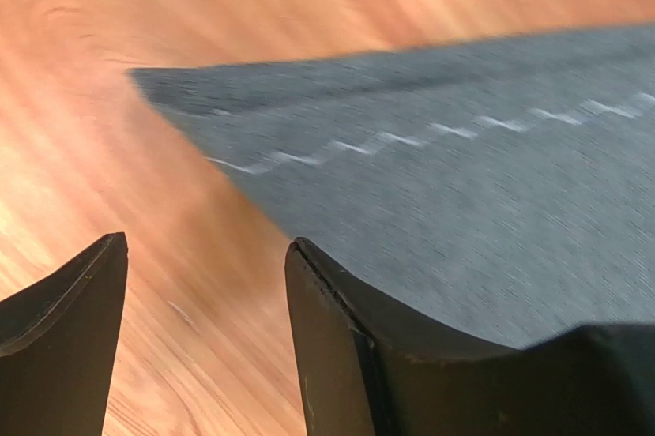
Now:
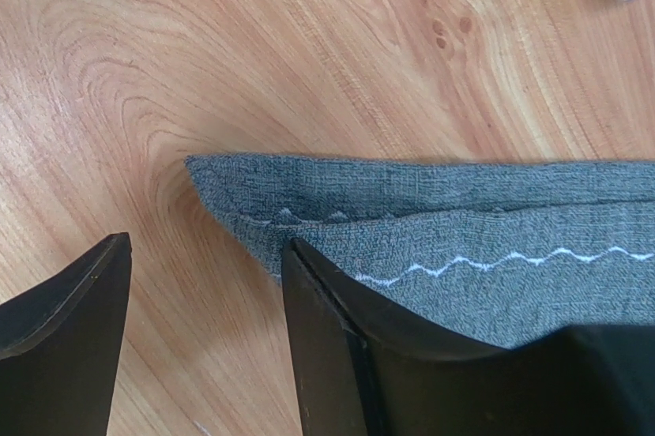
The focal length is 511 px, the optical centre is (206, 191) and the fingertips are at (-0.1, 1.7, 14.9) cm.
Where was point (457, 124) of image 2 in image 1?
[369, 19]
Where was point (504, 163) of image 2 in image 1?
[417, 48]
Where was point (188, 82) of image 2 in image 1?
[127, 18]
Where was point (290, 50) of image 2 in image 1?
out of view
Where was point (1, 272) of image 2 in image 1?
out of view
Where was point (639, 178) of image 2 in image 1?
[557, 45]
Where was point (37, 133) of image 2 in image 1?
[13, 74]
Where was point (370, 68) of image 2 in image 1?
out of view
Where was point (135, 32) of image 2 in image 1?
out of view
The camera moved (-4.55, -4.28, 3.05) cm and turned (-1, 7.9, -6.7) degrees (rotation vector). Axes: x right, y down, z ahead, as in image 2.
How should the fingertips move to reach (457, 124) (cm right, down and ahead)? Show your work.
Same point in image 1: (369, 19)
Lens distortion: small
With the camera's turn undone = (369, 19) rotated by (1, -7.9, 6.7) degrees = (314, 31)
Disparity in x = 314 - 457 = -143 px
Pixels from centre = 314 - 206 = 108 px
Depth = (focal length * move right - pixels from centre * move ahead) / disparity = (511 * (-4.55) - 108 * 3.05) / (-143) = (-2325.05 - 329.4) / (-143) = -2654.45 / (-143) = 18.6 cm
Right of the camera = (x - centre x) * depth / focal length = (457 - 206) * 18.6 / 511 = 9.1 cm
Down from the camera = (y - centre y) * depth / focal length = (124 - 191) * 18.6 / 511 = -2.4 cm
From the fingertips = (right, down, depth) - fingertips = (9.1, -2.4, 18.6) - (-0.1, 1.7, 14.9) = (9.2, -4.1, 3.7) cm
Between the fingers? no
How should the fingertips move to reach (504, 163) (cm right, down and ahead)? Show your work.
Same point in image 1: (417, 48)
Lens distortion: small
With the camera's turn undone = (417, 48) rotated by (1, -7.9, 6.7) degrees = (354, 66)
Disparity in x = 354 - 504 = -150 px
Pixels from centre = 354 - 206 = 148 px
Depth = (focal length * move right - pixels from centre * move ahead) / disparity = (511 * (-4.55) - 148 * 3.05) / (-150) = (-2325.05 - 451.4) / (-150) = -2776.45 / (-150) = 18.5 cm
Right of the camera = (x - centre x) * depth / focal length = (504 - 206) * 18.5 / 511 = 10.8 cm
Down from the camera = (y - centre y) * depth / focal length = (163 - 191) * 18.5 / 511 = -1.0 cm
From the fingertips = (right, down, depth) - fingertips = (10.8, -1.0, 18.5) - (-0.1, 1.7, 14.9) = (10.9, -2.7, 3.6) cm
Between the fingers? no
